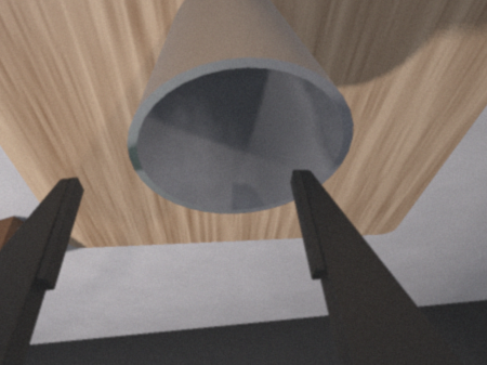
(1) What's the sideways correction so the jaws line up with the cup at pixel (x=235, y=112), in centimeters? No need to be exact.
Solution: 2 centimeters to the right
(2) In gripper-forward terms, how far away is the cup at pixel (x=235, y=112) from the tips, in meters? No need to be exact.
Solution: roughly 0.06 meters
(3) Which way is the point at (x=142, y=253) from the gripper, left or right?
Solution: left
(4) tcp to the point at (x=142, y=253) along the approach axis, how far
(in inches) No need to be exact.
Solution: roughly 3 inches
